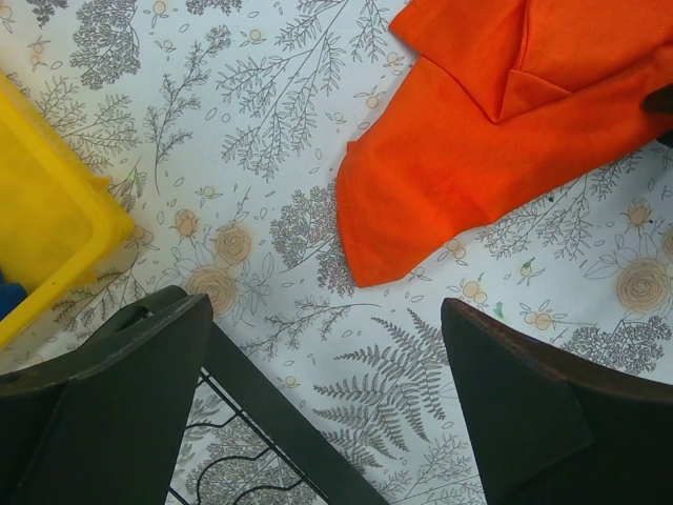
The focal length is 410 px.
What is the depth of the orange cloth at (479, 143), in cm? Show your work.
Physical size ≈ 20.2 cm
Endpoints: (350, 143), (644, 143)
Size in pixels = 644 - 350 = 294 px
Distance = focal length · physical size / size in pixels = 410 · 20.2 / 294 = 28.2 cm
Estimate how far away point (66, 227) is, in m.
0.314
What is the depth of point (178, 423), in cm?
12.1
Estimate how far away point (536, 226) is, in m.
0.304
